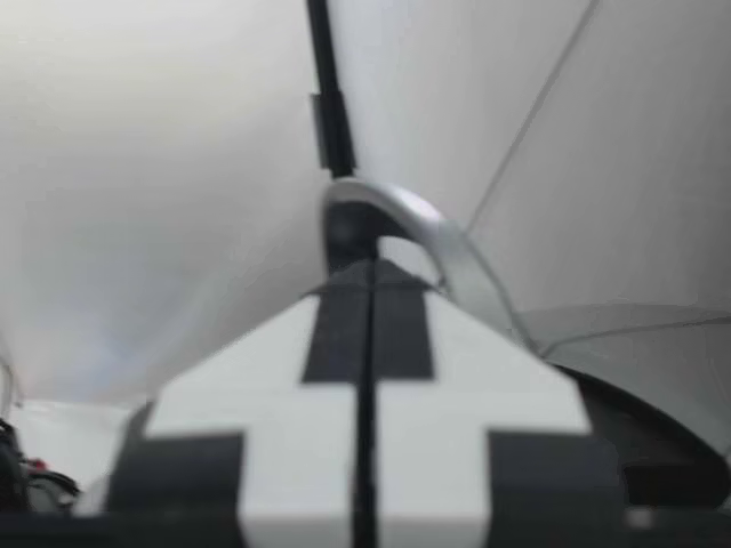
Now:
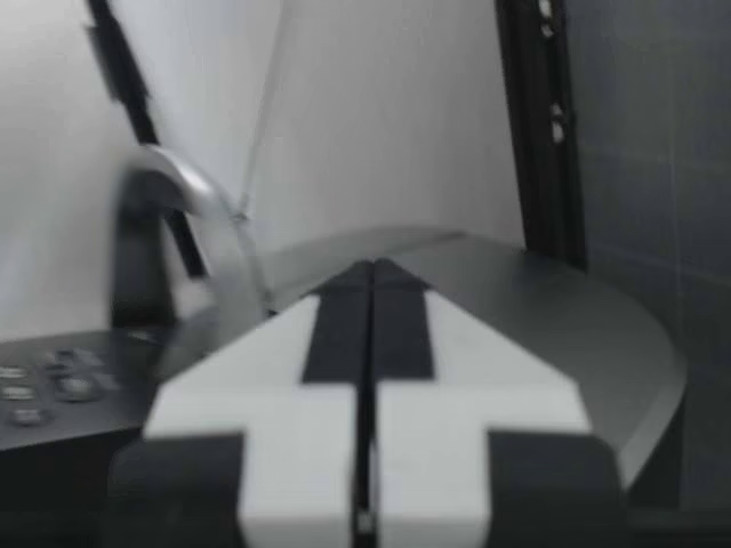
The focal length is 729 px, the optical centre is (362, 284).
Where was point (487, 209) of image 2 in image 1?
out of view
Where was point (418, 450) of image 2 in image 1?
moved
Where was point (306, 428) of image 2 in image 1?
moved
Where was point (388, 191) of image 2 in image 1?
[630, 282]
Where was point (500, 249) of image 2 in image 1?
out of view
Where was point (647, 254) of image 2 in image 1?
out of view
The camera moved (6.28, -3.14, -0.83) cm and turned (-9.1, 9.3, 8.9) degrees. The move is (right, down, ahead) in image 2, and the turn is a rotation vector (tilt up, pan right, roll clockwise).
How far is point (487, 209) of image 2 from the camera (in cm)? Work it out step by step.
In image 1: out of view, so can't triangulate
Estimated depth ≈ 37.5 cm
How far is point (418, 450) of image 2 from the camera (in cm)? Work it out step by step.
In image 1: it moved, so can't triangulate
Estimated depth ≈ 6.4 cm
